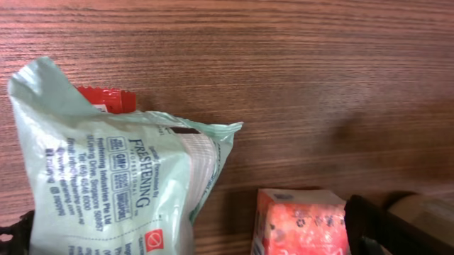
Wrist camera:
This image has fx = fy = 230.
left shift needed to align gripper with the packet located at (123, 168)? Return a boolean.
true
